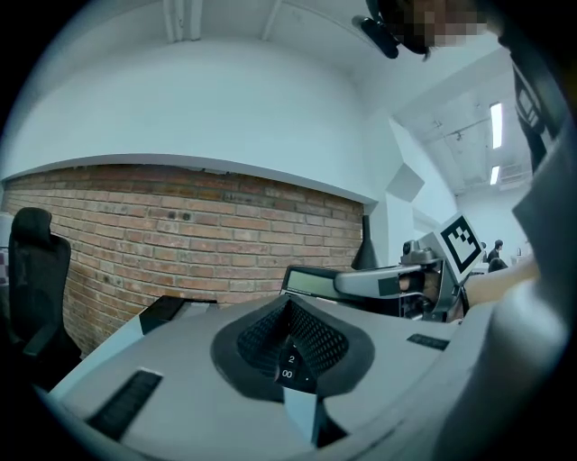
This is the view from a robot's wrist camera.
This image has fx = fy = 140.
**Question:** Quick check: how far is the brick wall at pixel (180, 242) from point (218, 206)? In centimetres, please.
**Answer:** approx. 23.3 cm

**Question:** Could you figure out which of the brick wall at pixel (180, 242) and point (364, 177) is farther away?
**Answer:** point (364, 177)

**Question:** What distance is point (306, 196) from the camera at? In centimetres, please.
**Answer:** approx. 74.4 cm

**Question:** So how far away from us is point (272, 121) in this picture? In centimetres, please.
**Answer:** approx. 56.4 cm

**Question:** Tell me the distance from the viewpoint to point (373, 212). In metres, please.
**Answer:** approx. 0.817 m

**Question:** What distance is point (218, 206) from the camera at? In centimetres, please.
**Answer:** approx. 57.3 cm

